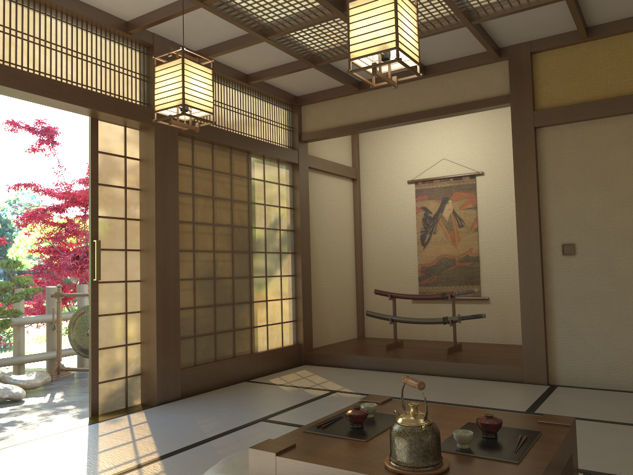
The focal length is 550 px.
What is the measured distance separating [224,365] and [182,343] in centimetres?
54

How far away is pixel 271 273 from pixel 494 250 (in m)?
2.62

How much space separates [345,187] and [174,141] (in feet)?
9.81

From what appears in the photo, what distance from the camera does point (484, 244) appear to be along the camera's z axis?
21.0ft

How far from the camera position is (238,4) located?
155 inches

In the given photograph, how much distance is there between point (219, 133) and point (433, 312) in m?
3.42

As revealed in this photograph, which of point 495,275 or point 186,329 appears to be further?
point 495,275

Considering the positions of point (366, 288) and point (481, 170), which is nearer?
point (481, 170)

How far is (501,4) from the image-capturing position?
13.3 feet

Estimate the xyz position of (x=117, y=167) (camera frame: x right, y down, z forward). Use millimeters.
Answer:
(-1581, -552, 4349)

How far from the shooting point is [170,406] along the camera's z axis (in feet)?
13.9

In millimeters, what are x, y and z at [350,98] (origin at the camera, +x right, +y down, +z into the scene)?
(369, -1499, 5895)

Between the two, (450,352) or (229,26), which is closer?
(229,26)

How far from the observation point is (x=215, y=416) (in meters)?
3.90

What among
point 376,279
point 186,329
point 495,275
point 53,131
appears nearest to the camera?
point 186,329

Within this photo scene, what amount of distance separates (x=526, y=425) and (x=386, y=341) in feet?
14.7

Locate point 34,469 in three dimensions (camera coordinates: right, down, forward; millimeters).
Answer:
(-1495, 1232, 2910)

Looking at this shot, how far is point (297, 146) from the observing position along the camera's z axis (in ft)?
20.2

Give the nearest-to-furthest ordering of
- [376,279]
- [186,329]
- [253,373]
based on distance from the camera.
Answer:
[186,329]
[253,373]
[376,279]

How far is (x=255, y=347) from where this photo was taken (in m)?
5.48

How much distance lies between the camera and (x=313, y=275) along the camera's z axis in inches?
252

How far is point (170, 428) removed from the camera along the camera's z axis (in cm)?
361

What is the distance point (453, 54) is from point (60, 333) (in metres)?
5.09
